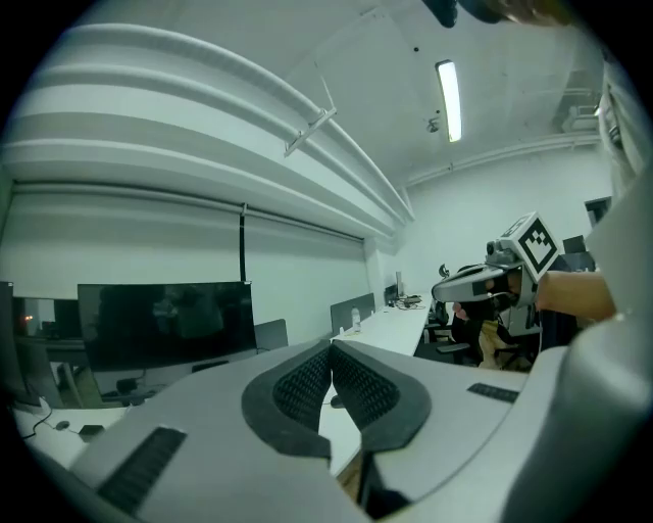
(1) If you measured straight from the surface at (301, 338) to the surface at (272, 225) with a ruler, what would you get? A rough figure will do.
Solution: Around 1.0 meters
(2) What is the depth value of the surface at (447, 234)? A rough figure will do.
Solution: Around 2.3 meters
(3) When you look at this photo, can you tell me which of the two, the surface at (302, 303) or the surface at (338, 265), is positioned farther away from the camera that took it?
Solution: The surface at (338, 265)
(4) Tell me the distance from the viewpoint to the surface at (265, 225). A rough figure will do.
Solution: Around 1.2 meters
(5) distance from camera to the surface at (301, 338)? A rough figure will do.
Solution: Around 1.2 meters
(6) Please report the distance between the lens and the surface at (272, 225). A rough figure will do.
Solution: Around 1.2 meters
